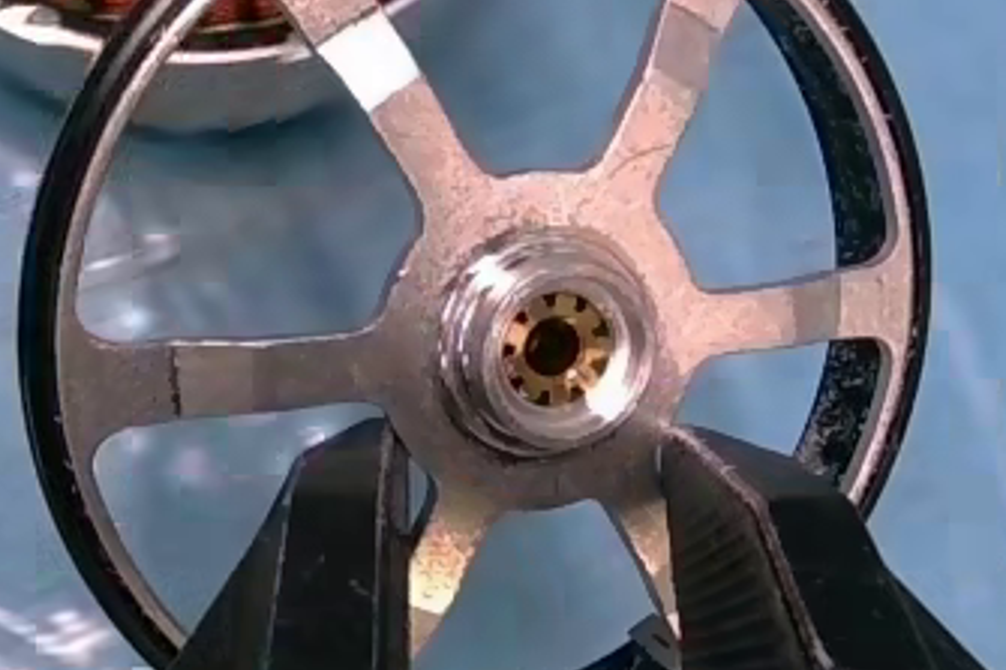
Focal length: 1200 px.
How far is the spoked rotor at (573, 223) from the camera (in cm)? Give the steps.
Real size ~ 7.7 cm
Opposite edges: (24, 278), (921, 189)
Apparent size = sqrt((921 - 24)**2 + (278 - 189)**2) = 901 px
Distance = focal length * real size / apparent size = 1200 * 7.7 / 901 = 10.3 cm
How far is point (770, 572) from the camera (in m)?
0.075
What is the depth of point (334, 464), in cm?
8.7
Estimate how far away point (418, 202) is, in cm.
9.8
